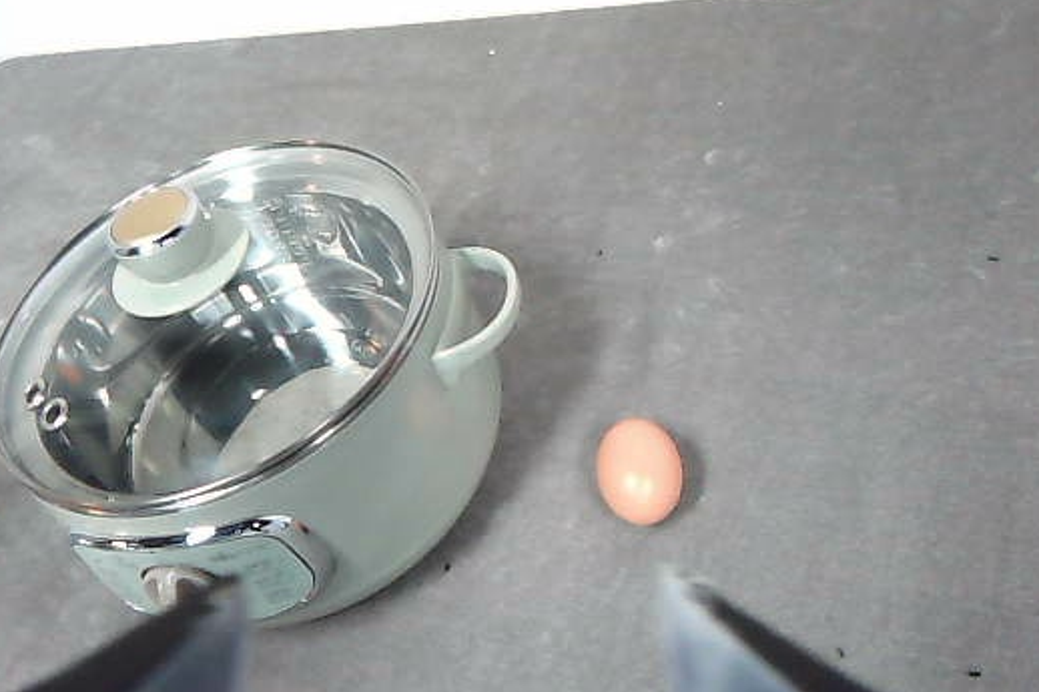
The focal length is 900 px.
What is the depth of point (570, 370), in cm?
53.6
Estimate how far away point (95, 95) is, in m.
0.90
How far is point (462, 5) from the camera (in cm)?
79.4
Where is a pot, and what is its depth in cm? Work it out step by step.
Pixel: (406, 452)
Edges: (93, 572), (423, 202)
Size in pixels = √((423 - 93)² + (572 - 202)²) = 496 px
Real size ≈ 23.8 cm
Depth = focal length · real size / size in pixels = 900 · 23.8 / 496 = 43.2 cm
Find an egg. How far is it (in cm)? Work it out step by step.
Pixel: (642, 468)
Edges: (640, 418), (640, 524)
Size in pixels = 524 - 418 = 106 px
Real size ≈ 5.5 cm
Depth = focal length · real size / size in pixels = 900 · 5.5 / 106 = 46.7 cm
